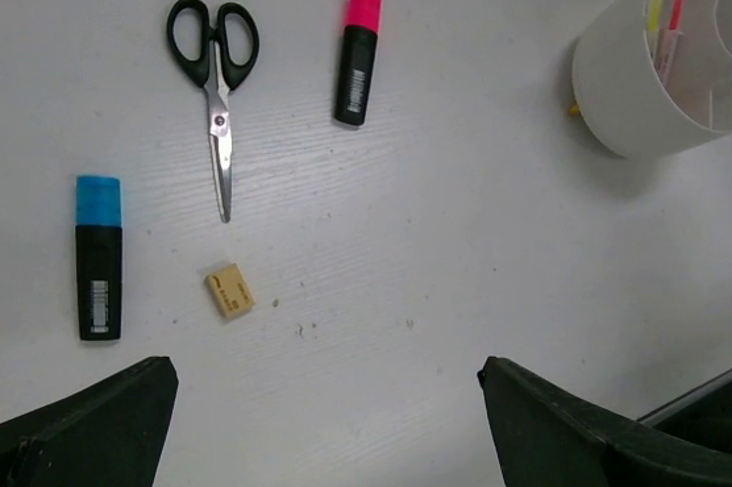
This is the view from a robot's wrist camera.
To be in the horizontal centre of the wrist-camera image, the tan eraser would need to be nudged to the right.
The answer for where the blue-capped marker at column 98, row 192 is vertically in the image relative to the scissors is down.
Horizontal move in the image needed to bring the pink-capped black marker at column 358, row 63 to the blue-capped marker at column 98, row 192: left.
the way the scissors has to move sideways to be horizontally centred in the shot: right.
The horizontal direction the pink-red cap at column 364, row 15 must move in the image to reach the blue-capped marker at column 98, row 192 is left.
